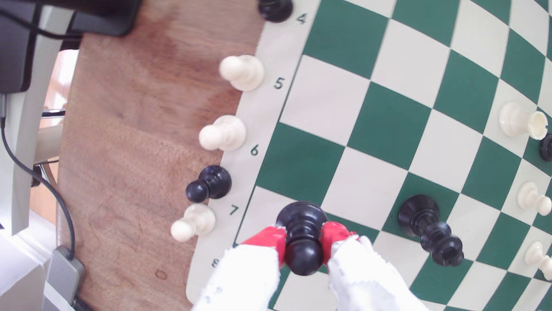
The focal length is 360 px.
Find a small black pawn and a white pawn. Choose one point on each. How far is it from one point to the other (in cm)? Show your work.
Small black pawn: at (302, 216), depth ≈ 11.9 cm
White pawn: at (196, 224), depth ≈ 18.5 cm
Gap across the image ≈ 5.7 cm
Depth gap = 18.5 - 11.9 = 6.6 cm
Total distance = sqrt(gap across the image^2 + depth gap^2) = sqrt(5.7^2 + 6.6^2) = 8.7 cm
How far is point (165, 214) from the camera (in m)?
0.20
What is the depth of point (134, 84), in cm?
18.2
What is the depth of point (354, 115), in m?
0.18
